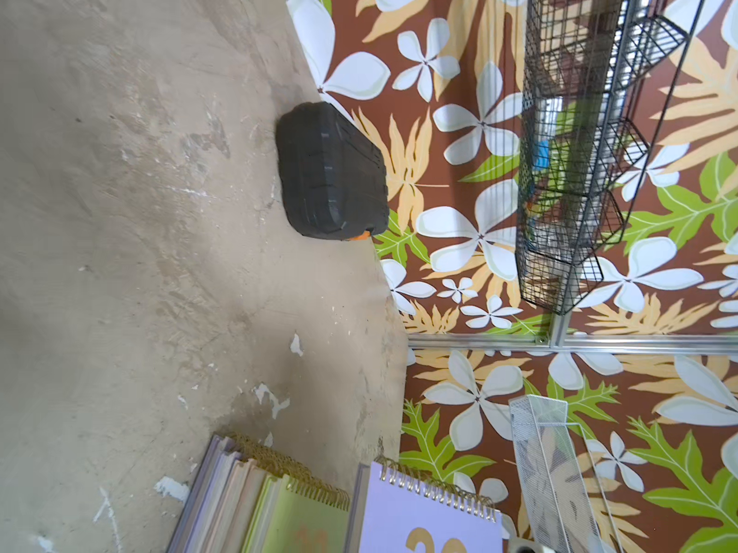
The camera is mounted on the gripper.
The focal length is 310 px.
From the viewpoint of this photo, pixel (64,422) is 0.142 m away.
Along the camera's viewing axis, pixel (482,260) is 0.660 m out.
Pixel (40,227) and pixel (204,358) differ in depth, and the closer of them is pixel (40,227).
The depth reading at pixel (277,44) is 0.272 m.
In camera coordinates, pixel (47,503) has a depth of 0.134 m.
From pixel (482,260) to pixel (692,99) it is 0.342 m.
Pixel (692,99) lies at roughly 0.417 m from the camera.
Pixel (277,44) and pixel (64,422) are 0.303 m apart.
